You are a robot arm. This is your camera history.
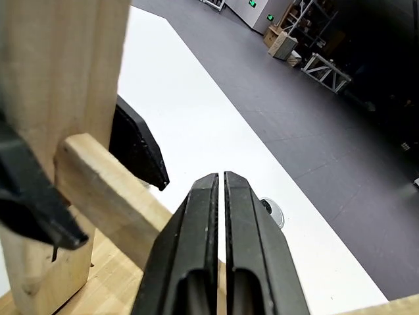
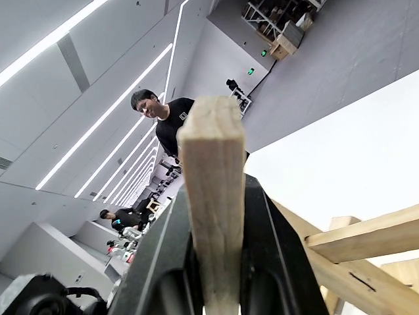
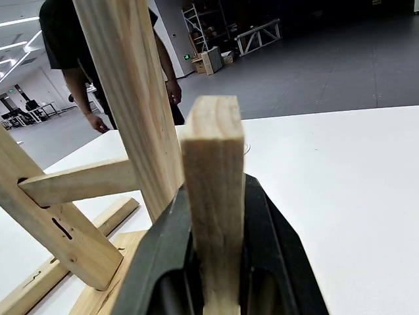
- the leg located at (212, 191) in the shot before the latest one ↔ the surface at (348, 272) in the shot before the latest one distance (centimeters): 16.0
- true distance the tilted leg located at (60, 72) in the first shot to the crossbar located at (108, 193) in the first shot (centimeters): 4.0
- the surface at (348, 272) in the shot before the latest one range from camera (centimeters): 14.5
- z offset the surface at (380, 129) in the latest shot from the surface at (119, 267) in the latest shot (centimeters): 5.9
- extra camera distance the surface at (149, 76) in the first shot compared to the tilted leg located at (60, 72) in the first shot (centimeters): 38.0
